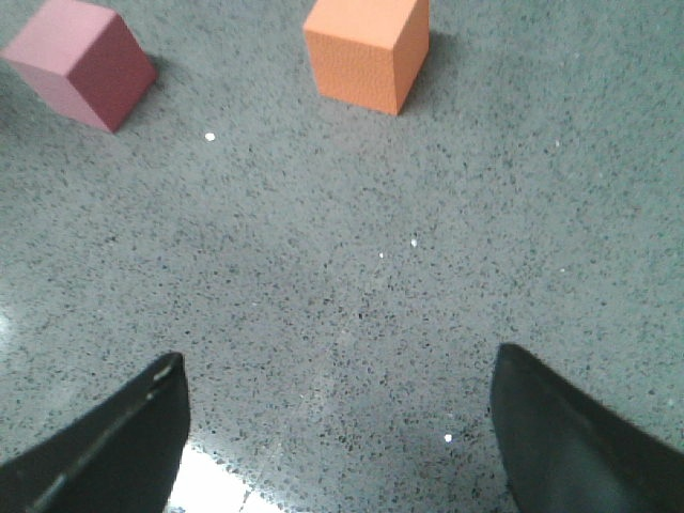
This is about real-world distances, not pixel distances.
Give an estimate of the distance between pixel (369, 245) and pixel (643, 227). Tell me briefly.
Straight line: 15.7cm.
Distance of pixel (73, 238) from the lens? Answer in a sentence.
I'd say 35.2cm.
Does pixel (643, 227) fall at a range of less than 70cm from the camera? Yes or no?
Yes
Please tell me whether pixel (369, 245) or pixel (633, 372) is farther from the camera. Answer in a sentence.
I think pixel (369, 245).
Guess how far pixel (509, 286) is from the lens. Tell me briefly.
29.9cm, roughly.
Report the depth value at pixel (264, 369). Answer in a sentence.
That's 29.7cm.
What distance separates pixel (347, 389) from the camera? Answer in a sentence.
That's 28.6cm.
